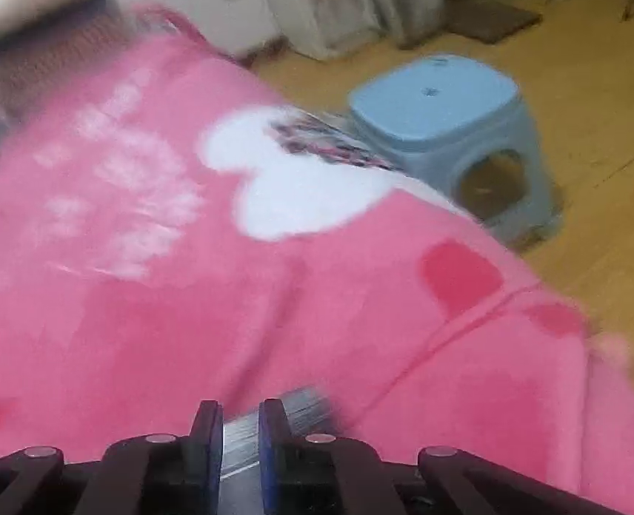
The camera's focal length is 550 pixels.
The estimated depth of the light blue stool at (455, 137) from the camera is 0.764 m.
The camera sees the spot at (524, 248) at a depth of 0.907 m.
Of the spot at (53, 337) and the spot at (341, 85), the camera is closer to the spot at (53, 337).
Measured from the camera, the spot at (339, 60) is 1.704 m away.
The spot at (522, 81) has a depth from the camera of 1.305 m.
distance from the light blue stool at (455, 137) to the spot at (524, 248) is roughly 0.262 m
